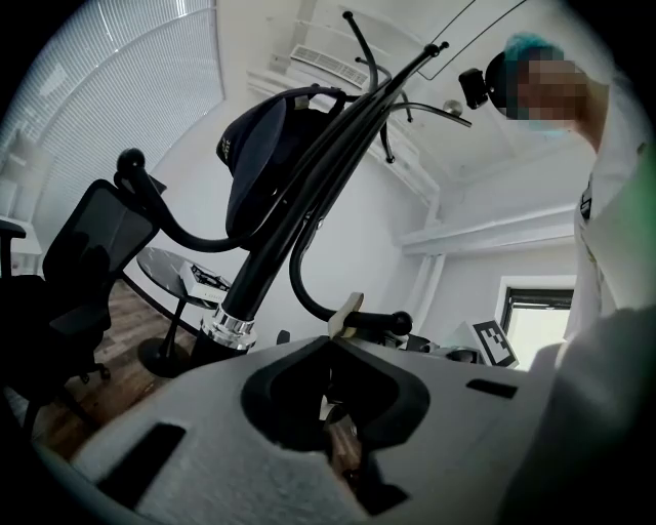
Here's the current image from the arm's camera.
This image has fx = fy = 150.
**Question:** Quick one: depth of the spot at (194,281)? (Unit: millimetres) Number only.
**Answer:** 593

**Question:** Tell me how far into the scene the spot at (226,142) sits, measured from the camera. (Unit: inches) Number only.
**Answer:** 4.8

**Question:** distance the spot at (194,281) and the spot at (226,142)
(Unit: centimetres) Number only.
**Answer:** 73.8

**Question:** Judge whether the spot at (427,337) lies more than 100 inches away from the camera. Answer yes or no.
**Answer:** no

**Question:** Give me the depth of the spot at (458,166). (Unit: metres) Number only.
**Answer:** 1.553

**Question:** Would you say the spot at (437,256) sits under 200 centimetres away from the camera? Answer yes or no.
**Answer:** yes

